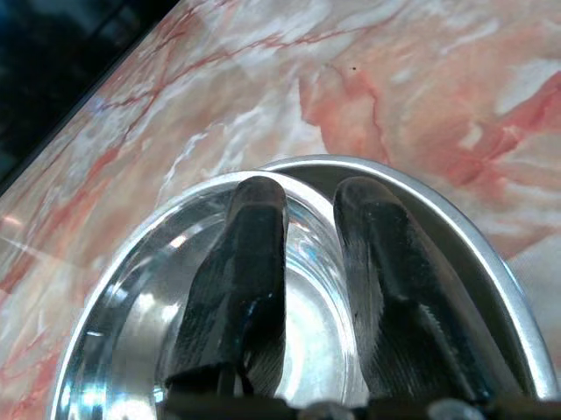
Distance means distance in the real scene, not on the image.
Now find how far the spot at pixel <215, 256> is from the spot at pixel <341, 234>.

1.4 in

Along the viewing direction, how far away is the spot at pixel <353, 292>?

3.3 in

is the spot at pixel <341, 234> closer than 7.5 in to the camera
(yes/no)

yes

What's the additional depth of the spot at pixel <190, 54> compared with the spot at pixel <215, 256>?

16.2 in

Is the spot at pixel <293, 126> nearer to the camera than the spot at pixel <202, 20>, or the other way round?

the spot at pixel <293, 126>

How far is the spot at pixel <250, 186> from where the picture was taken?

3.8 in

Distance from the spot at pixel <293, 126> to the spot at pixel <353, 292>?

7.3 in

